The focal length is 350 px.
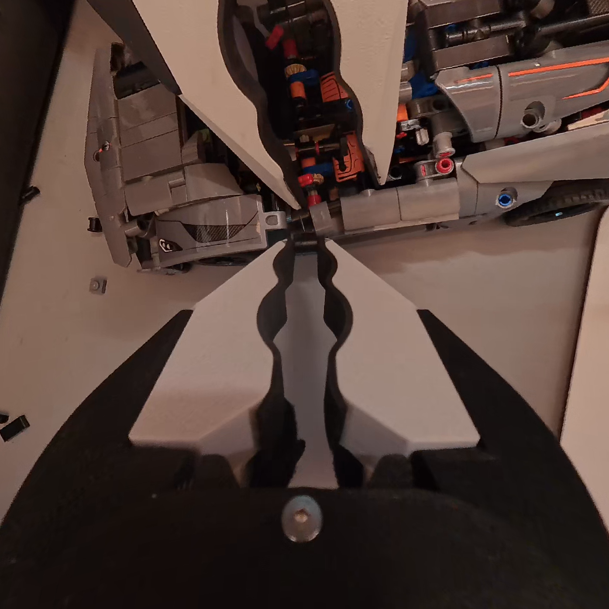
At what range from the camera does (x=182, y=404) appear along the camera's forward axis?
71 millimetres

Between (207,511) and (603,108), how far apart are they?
17.8cm

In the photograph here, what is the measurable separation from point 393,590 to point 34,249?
0.25 m

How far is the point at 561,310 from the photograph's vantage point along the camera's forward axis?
0.603 ft

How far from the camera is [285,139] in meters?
0.16

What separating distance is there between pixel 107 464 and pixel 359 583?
4.4cm

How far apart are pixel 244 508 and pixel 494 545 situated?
0.03m

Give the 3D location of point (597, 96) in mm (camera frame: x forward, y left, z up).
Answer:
(119, -105, 75)

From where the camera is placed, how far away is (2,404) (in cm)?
21.9

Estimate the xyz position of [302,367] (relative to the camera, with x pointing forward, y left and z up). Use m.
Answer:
(0.199, 0.001, -0.033)

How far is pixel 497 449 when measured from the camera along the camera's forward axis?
6.5 cm

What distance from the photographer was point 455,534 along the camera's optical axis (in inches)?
2.00

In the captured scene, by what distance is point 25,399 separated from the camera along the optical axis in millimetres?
217

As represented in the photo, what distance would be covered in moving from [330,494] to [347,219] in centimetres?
11.2

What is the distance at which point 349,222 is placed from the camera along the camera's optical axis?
0.479ft

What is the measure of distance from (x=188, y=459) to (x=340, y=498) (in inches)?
1.07

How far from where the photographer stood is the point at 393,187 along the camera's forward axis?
0.14 metres

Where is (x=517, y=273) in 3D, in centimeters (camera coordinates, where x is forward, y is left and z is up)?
(18.6, -11.4, 1.8)
